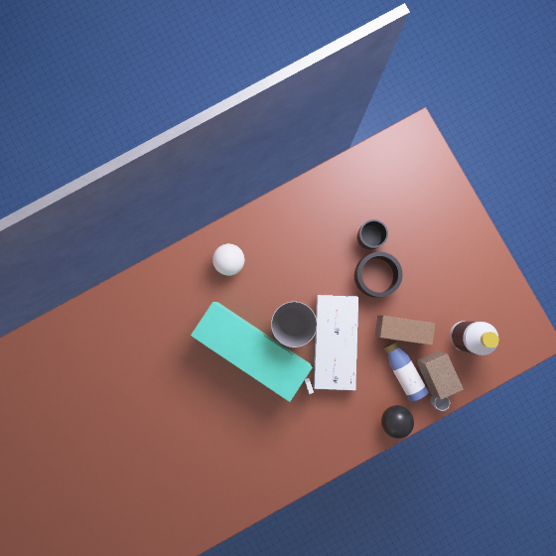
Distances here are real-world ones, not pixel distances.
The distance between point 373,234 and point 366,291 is 5.2 inches.
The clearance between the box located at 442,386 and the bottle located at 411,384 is 0.3 inches.
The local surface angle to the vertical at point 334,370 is 90 degrees.
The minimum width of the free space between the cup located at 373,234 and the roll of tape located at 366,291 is 0.3 inches.
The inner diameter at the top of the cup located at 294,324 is 3.3 inches.
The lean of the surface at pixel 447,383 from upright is 90 degrees.
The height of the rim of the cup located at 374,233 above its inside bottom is 1.8 inches.
